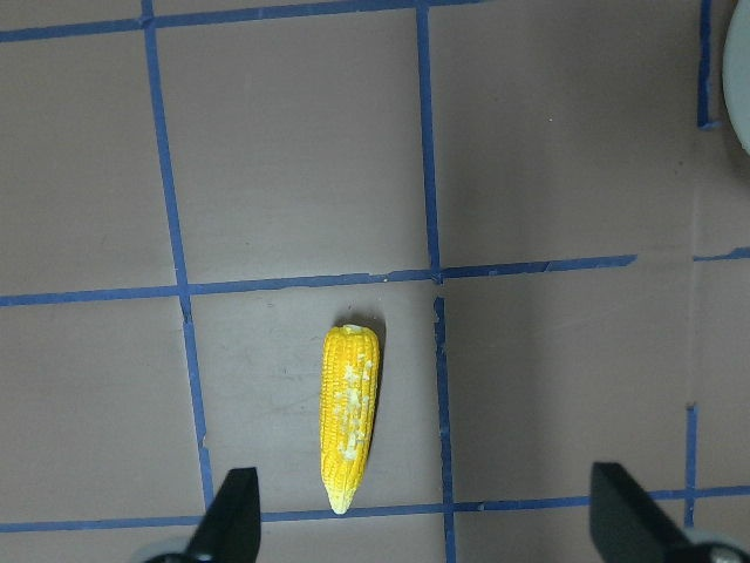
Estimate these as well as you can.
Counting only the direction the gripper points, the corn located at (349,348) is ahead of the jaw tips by 315 mm.
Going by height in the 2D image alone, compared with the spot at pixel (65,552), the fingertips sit higher.
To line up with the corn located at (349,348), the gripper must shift left.
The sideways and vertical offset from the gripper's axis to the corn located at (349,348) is 38 mm left and 34 mm down.
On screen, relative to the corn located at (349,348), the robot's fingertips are lower.
